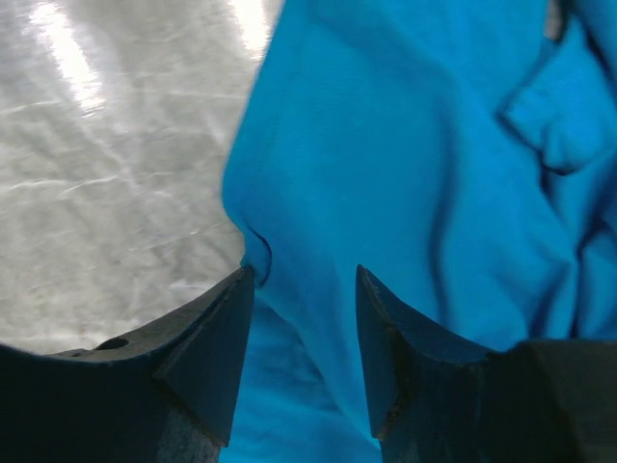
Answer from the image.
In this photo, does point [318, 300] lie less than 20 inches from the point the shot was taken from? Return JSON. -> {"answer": true}
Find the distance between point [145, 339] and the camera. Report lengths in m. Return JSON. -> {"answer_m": 0.079}
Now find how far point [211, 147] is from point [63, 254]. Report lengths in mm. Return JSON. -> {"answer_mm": 79}
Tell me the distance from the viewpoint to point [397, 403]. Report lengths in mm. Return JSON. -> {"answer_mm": 72}
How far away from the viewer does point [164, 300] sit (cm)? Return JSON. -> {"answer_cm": 17.8}
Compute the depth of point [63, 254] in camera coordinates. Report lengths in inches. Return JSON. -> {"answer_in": 6.4}
